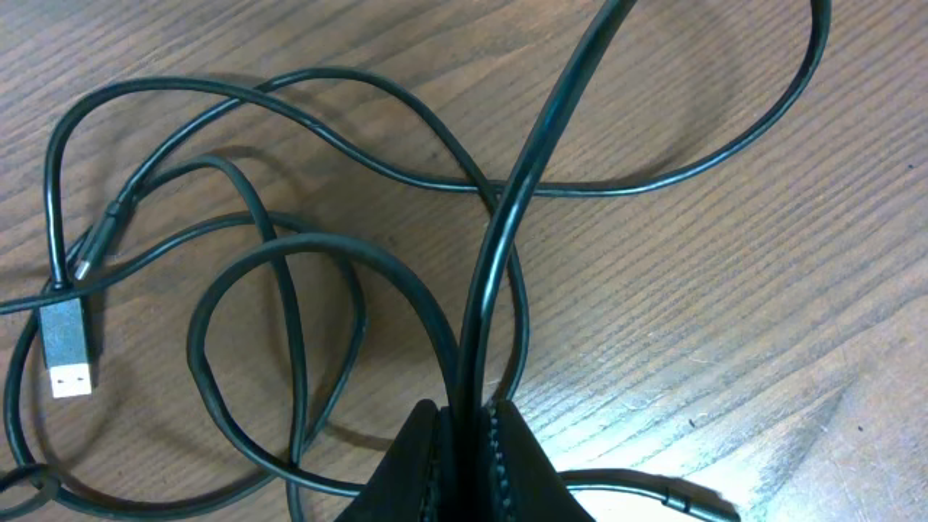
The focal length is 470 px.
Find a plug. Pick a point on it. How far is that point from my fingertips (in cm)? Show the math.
Where the fingertips would meet: pixel (462, 428), depth ≈ 9.5 cm
Plug: pixel (63, 318), depth ≈ 18.4 cm
Ahead = object depth - fingertip depth = 18.4 - 9.5 = 8.9 cm
Right of the fingertips ≈ -15.9 cm
Down from the fingertips ≈ -1.2 cm
Straight-line distance = √(ahead² + right² + down²) = √(8.9² + (-15.9)² + (-1.2)²) = 18.3 cm
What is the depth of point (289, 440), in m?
0.183
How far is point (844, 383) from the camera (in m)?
0.175
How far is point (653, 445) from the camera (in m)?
0.176
